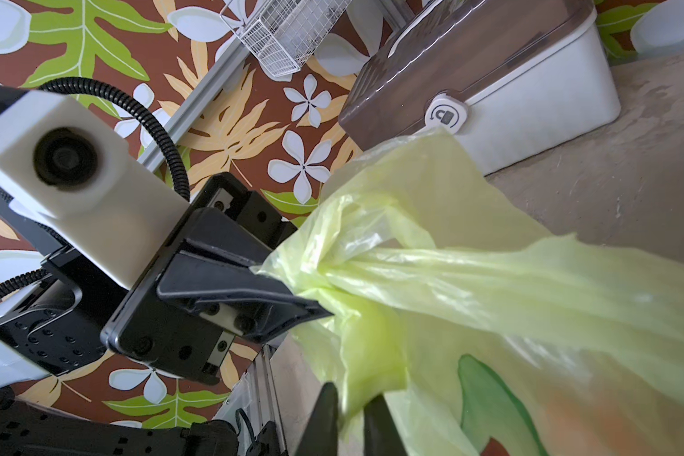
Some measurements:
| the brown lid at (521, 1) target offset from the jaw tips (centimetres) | 17 to the right / 14 up / 30 forward |
